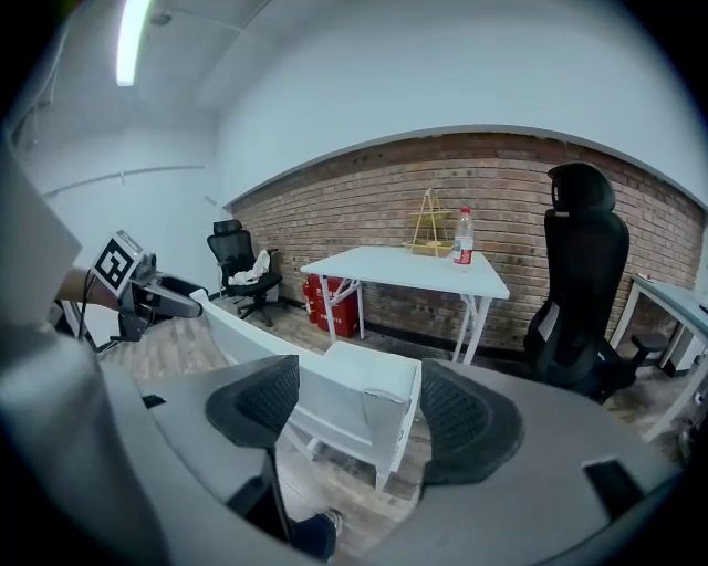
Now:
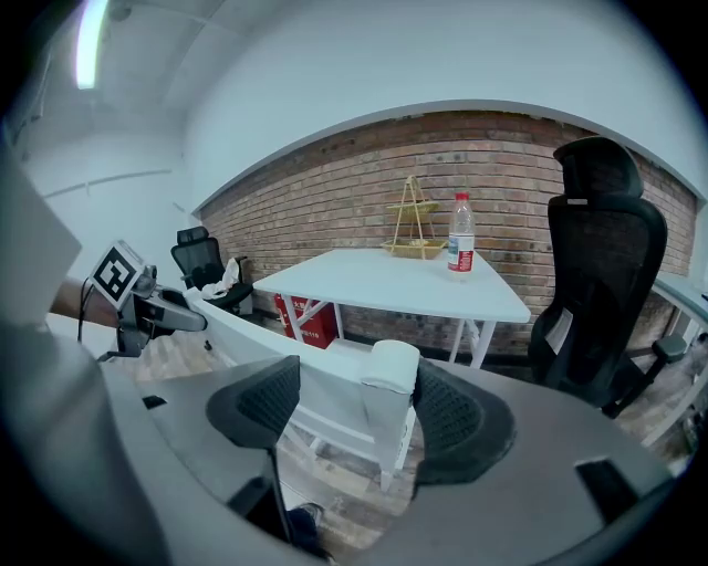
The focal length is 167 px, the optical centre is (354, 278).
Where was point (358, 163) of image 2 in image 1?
[385, 173]
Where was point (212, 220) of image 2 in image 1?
[244, 214]
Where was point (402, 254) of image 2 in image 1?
[419, 252]
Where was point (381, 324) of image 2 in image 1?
[397, 314]
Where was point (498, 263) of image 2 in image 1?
[501, 264]
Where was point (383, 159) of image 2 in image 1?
[406, 172]
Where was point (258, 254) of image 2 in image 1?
[288, 248]
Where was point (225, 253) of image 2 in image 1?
[256, 245]
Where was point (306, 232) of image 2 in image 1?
[336, 230]
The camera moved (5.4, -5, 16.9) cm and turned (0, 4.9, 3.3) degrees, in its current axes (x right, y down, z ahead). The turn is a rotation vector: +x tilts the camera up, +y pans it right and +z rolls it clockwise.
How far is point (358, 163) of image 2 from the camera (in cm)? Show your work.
In image 1: (385, 173)
Lens distortion: too large to triangulate
Depth by eye ~ 81.1 cm
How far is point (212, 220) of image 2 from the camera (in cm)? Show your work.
In image 1: (244, 214)
Lens distortion: too large to triangulate
Depth by eye ~ 169.4 cm
